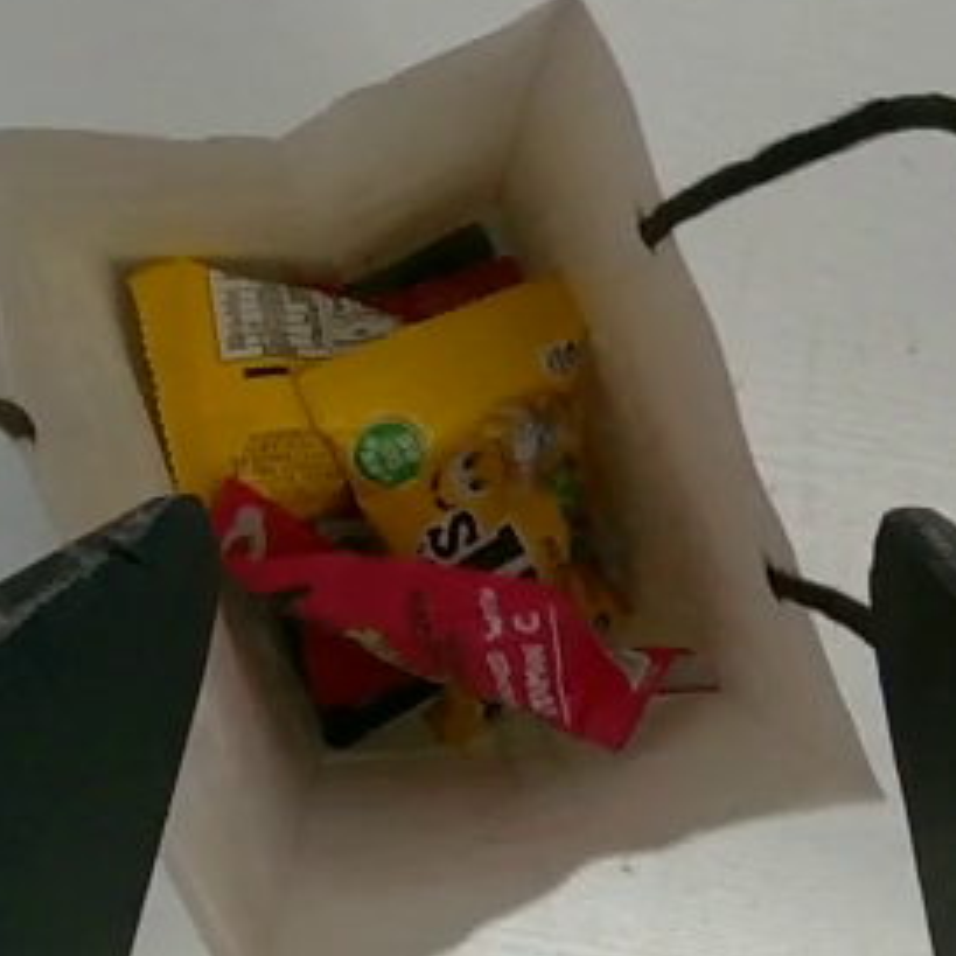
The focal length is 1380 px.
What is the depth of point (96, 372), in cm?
25.2
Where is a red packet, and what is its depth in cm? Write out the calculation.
Location: (509, 639)
Edge pixels: (289, 554), (652, 695)
Apparent size = sqrt((652 - 289)^2 + (695 - 554)^2) = 389 px
Real size ≈ 7.5 cm
Depth = focal length * real size / apparent size = 1380 * 7.5 / 389 = 26.6 cm
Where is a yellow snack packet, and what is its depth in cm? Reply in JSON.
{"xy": [229, 334], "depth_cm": 28.8}
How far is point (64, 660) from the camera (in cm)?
11.0
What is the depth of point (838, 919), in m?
0.42
